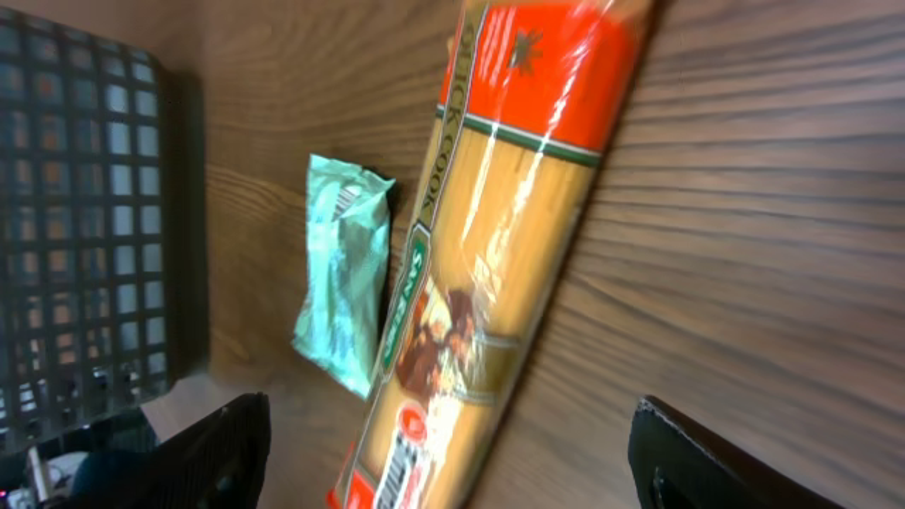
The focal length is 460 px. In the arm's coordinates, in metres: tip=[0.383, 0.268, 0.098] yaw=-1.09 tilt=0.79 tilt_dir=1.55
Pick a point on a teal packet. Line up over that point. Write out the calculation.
Teal packet: at (347, 235)
Going straight down, the gripper lands at: (638, 327)
Gap right in the image ≈ -0.151 m
Gap up in the image ≈ 0.030 m
Image right, in the arm's axes = (cos(yaw), sin(yaw)) = (cos(-1.09), sin(-1.09)) = (0.462, -0.887)
Image up, in the arm's axes = (-sin(yaw), cos(yaw)) = (0.887, 0.462)
Move = gap right × image right + gap up × image up = -0.151 × (0.462, -0.887) + 0.030 × (0.887, 0.462) = (-0.043, 0.148) m
Goal = tip + move = (0.383, 0.268) + (-0.043, 0.148) = (0.340, 0.416) m
Length of the move = √((-0.043)² + 0.148²) = 0.154 m
Already lined up (within 0.02 m)? 0.154 ≥ 0.02, so no
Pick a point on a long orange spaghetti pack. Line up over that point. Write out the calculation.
Long orange spaghetti pack: at (545, 55)
Going straight down, the gripper lands at: (638, 327)
Gap right in the image ≈ -0.023 m
Gap up in the image ≈ 0.098 m
Image right, in the arm's axes = (cos(yaw), sin(yaw)) = (cos(-1.09), sin(-1.09)) = (0.462, -0.887)
Image up, in the arm's axes = (-sin(yaw), cos(yaw)) = (0.887, 0.462)
Move = gap right × image right + gap up × image up = -0.023 × (0.462, -0.887) + 0.098 × (0.887, 0.462) = (0.076, 0.066) m
Goal = tip + move = (0.383, 0.268) + (0.076, 0.066) = (0.459, 0.334) m
Length of the move = √(0.076² + 0.066²) = 0.101 m
Already lined up (within 0.02 m)? 0.101 ≥ 0.02, so no
